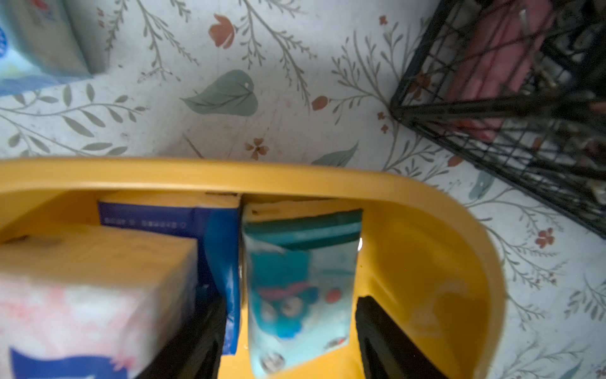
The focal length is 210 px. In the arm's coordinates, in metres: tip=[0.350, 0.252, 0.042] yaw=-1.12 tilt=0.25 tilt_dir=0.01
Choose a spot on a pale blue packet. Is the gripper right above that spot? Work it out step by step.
Pale blue packet: pixel (301, 237)
Where the gripper would land: (294, 307)
Offset right in the picture ~ 0.002 m
Offset up in the picture ~ 0.034 m
Picture right, in the arm's axes = (cos(yaw), sin(yaw)) = (cos(-1.12), sin(-1.12)) = (0.436, -0.900)
Picture up, in the arm's axes = (-sin(yaw), cos(yaw)) = (0.900, 0.436)
Move = offset right * picture right + offset up * picture up = 0.002 * (0.436, -0.900) + 0.034 * (0.900, 0.436) = (0.031, 0.013) m
Goal = tip + move = (0.350, 0.252) + (0.031, 0.013) = (0.381, 0.265) m
Length of the move = sqrt(0.031**2 + 0.013**2) = 0.034 m
Lined up (within 0.02 m)? 0.034 >= 0.02, so no
